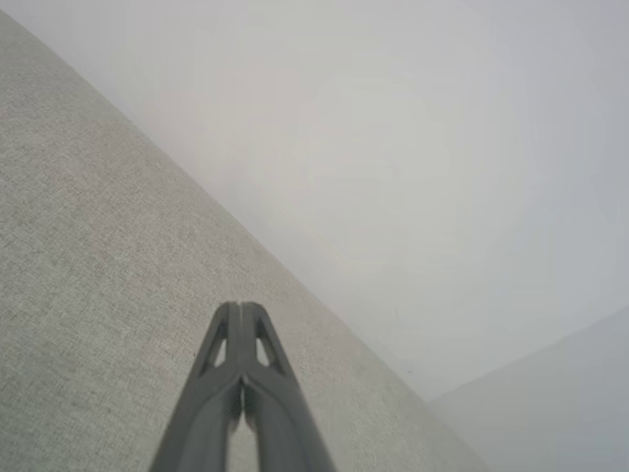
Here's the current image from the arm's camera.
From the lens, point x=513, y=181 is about 24.6 in away.
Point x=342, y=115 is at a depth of 22.5 in.
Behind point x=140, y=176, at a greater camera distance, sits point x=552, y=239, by 13.4 in.
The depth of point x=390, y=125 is 22.8 in.
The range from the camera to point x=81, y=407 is 6.7 in.
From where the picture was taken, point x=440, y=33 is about 20.3 in away.
